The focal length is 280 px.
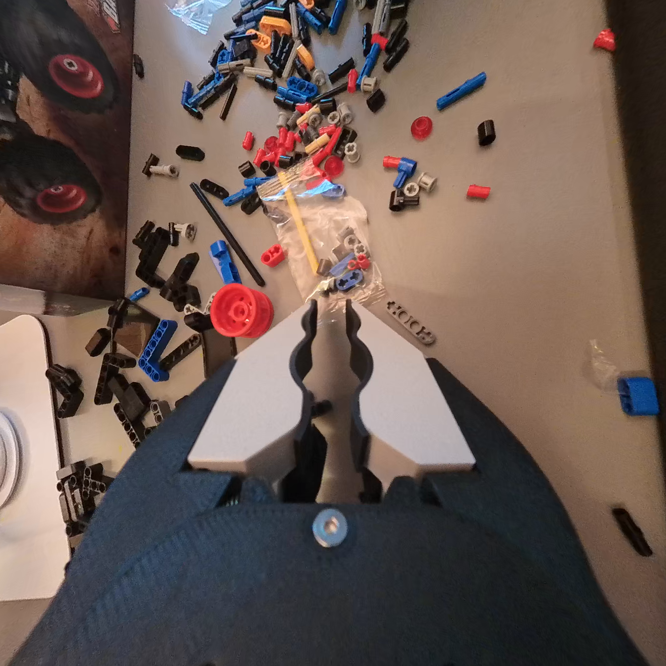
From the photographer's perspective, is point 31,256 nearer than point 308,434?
No

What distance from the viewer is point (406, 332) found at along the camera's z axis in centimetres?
14.9

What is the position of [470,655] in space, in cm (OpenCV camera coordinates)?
(1.8, 4.2, 3.7)

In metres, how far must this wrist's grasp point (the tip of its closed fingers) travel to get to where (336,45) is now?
0.162

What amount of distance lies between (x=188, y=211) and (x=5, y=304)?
5.29 inches

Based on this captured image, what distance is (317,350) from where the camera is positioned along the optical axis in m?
0.163

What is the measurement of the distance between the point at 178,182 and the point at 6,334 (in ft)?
0.714

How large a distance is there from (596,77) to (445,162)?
71mm

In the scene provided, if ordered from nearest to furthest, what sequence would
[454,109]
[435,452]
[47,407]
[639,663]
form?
[639,663] → [435,452] → [454,109] → [47,407]

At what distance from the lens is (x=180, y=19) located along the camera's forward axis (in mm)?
204

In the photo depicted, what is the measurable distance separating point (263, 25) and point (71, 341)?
273 mm

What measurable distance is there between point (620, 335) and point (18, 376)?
0.417m

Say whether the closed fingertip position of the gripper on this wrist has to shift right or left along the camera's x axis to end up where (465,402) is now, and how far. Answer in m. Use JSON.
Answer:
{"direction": "right", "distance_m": 0.037}

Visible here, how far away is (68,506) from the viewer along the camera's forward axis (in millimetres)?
208

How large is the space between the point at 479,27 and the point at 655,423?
207 mm

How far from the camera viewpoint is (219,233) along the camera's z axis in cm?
19.1

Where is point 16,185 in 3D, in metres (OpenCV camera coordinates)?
(-0.179, -0.083, 0.158)

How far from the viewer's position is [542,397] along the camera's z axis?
12.8 centimetres

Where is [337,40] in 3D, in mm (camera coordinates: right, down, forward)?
(3, -180, 172)

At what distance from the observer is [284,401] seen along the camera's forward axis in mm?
79

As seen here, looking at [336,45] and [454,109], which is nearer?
[454,109]

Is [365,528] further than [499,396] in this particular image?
No

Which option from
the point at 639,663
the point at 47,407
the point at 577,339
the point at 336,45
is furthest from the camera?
the point at 47,407

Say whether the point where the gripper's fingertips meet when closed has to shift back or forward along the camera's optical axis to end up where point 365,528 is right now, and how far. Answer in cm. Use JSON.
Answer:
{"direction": "back", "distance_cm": 10.3}

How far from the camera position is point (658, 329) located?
0.362 ft

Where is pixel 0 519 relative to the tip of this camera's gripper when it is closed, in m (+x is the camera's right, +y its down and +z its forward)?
(-0.282, 0.174, 0.085)

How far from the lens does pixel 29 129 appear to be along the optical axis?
0.539 ft
